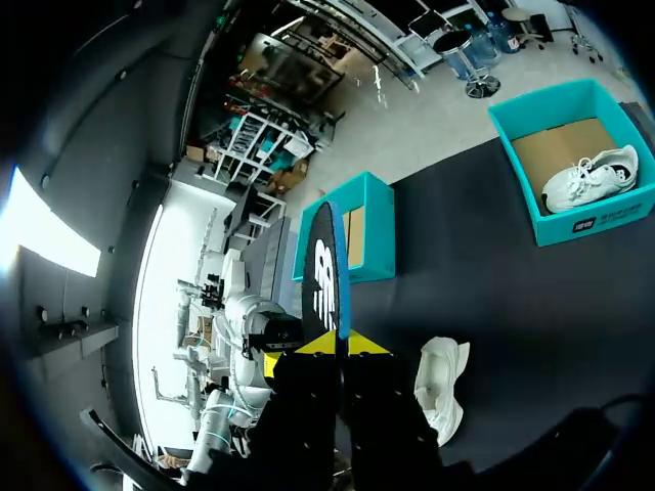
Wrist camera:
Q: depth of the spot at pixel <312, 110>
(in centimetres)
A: Around 301.6 centimetres
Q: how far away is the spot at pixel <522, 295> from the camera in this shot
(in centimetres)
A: Around 32.3 centimetres
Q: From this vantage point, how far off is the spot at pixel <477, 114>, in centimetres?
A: Around 126.6 centimetres
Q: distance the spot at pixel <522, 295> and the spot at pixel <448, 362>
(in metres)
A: Around 0.208 metres
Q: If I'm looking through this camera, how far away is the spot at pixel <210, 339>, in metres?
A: Around 3.450 metres
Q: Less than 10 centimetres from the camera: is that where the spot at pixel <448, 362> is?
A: No
